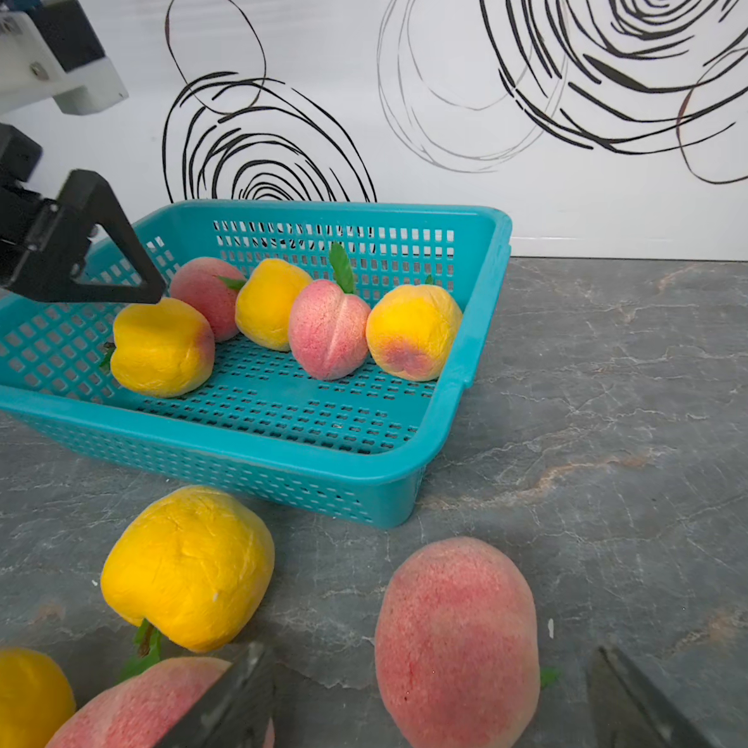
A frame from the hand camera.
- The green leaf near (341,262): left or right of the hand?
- Left
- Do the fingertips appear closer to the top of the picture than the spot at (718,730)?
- Yes
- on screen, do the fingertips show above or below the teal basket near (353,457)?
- Below
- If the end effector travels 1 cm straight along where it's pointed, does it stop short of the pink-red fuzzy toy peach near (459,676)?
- Yes
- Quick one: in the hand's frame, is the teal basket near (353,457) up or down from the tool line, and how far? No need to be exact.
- Down by 2 cm
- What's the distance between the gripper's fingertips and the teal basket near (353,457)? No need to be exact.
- Roughly 10 cm
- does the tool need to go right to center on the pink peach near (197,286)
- No
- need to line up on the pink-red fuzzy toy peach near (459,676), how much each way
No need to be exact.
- Right by 0 cm and down by 8 cm
